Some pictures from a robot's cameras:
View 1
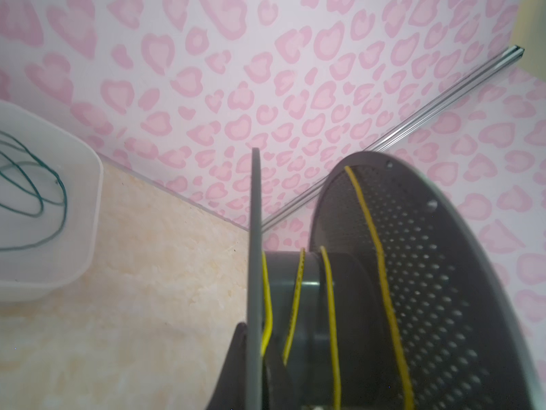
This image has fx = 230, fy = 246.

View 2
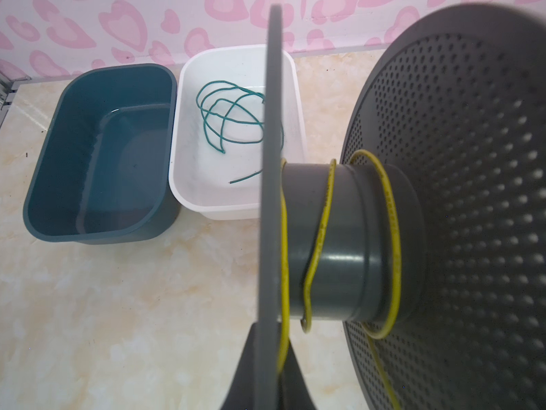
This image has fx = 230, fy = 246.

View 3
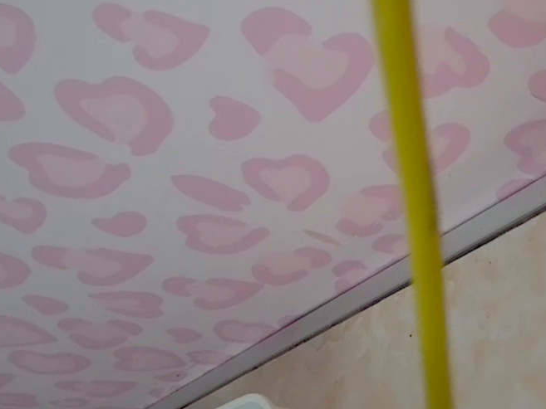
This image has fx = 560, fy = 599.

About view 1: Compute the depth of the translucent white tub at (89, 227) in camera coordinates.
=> about 301 mm
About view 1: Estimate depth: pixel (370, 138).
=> about 807 mm
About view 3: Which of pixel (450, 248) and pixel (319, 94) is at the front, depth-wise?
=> pixel (319, 94)
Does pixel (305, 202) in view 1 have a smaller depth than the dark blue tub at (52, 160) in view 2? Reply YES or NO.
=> NO
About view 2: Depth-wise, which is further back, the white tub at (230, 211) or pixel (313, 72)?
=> pixel (313, 72)
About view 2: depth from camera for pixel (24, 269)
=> about 292 mm
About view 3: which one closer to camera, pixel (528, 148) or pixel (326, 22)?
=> pixel (326, 22)
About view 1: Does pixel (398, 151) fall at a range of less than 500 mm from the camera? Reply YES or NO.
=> NO
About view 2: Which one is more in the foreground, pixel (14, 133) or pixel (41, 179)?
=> pixel (41, 179)
